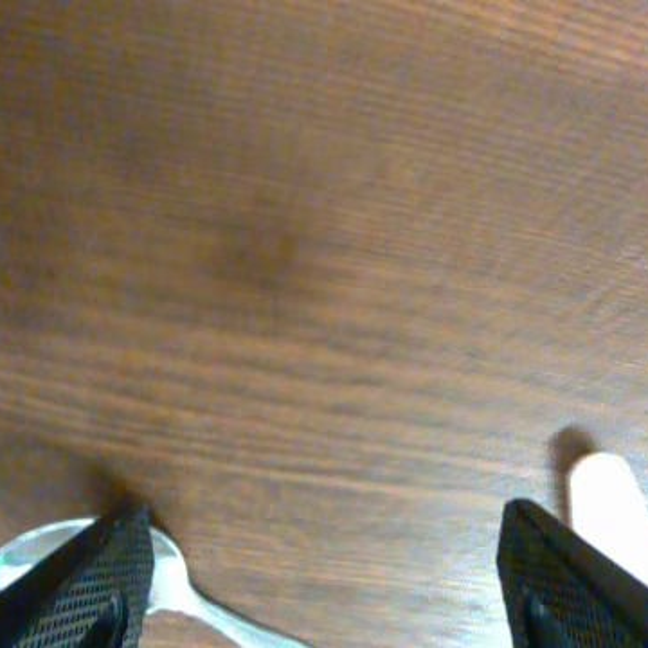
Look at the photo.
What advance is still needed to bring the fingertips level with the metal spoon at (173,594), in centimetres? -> Estimated 2.3 cm.
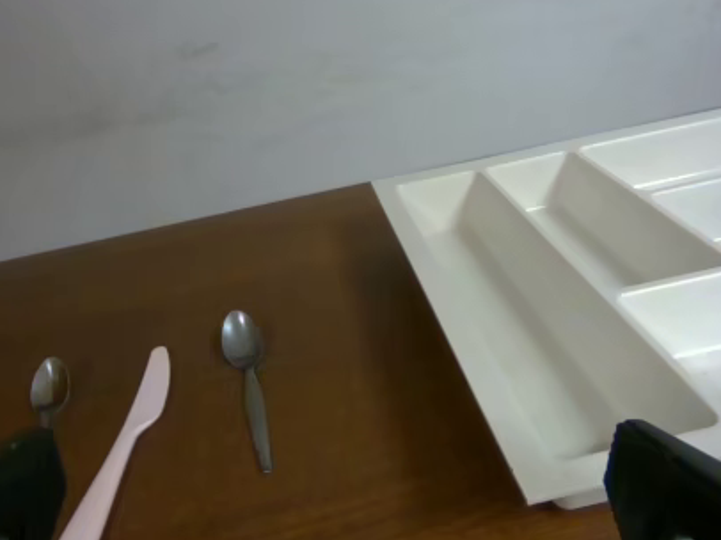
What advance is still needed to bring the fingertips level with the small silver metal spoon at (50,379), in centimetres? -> Estimated 24.8 cm.
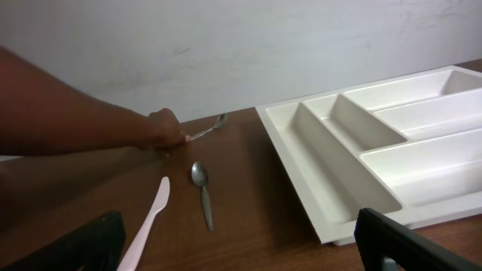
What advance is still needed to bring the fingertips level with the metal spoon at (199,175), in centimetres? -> Estimated 25.6 cm.
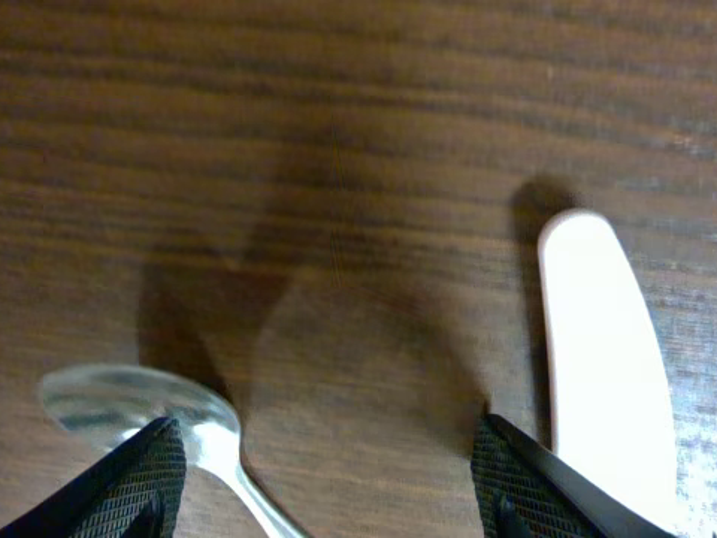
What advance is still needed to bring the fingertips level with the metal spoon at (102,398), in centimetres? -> Estimated 0.9 cm.
